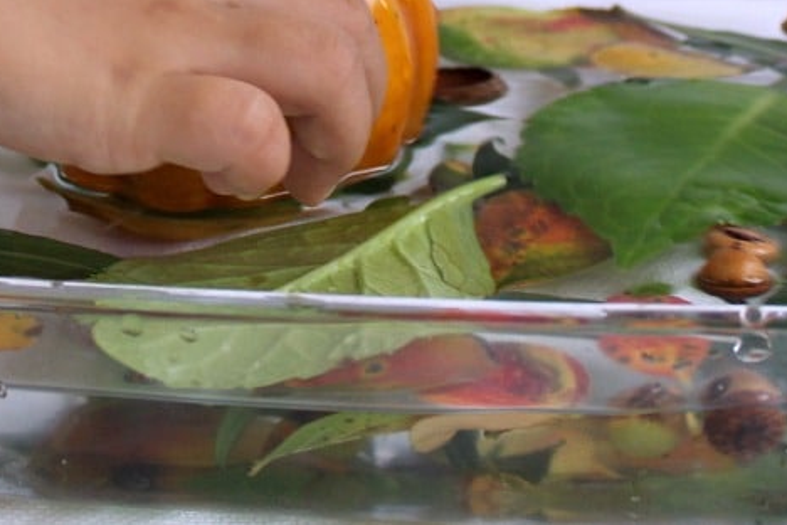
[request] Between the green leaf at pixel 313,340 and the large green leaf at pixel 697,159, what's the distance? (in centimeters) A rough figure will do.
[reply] roughly 16 cm
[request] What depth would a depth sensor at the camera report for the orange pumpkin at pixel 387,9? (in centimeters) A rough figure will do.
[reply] roughly 60 cm
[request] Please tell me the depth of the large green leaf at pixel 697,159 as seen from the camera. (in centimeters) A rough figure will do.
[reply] roughly 59 cm
